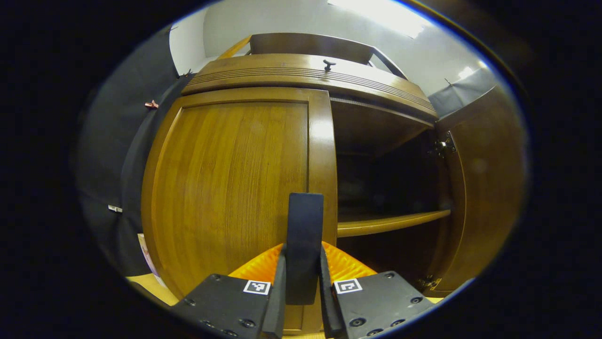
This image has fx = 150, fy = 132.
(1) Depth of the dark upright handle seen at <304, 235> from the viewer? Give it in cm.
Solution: The camera is separated from the dark upright handle seen at <304, 235> by 11.1 cm.
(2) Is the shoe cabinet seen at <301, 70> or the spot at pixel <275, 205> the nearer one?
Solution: In the depth comparison of the shoe cabinet seen at <301, 70> and the spot at pixel <275, 205>, the closer one is the spot at pixel <275, 205>.
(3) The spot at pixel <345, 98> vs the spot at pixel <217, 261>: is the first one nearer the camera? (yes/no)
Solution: no
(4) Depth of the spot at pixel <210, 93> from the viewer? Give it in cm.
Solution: The spot at pixel <210, 93> appears at a camera distance of 19.0 cm.
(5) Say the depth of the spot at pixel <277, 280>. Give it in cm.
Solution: The distance between the lens and the spot at pixel <277, 280> is 7.0 cm.
